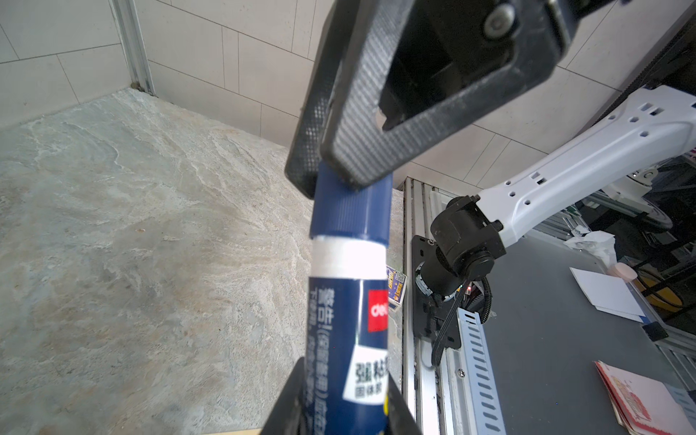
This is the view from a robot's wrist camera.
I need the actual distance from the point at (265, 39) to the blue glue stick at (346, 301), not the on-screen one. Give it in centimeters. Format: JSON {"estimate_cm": 64.2}
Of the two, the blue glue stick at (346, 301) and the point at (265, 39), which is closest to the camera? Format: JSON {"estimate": "blue glue stick at (346, 301)"}
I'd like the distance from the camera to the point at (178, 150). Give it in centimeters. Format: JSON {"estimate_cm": 48.7}
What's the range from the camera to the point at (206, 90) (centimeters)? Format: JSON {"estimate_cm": 62.6}
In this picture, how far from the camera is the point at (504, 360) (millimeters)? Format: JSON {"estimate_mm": 369}
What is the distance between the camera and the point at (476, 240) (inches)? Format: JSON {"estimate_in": 12.1}
